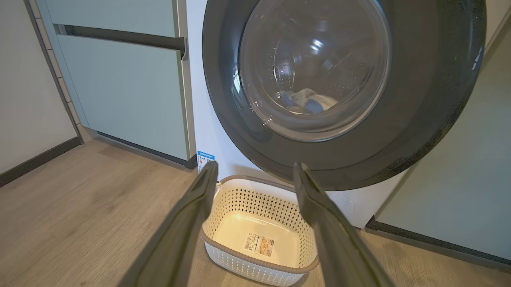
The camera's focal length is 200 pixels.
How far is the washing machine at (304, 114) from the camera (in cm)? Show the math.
True span ≈ 60.6 cm
Edge pixels: (193, 114), (459, 114)
Span in the image = 459 - 193 = 266 px
Distance = focal length · true span / span in the image = 200 · 60.6 / 266 = 45.6 cm
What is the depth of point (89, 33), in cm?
59.2
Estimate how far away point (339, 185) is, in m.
0.484
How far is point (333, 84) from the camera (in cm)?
43.7
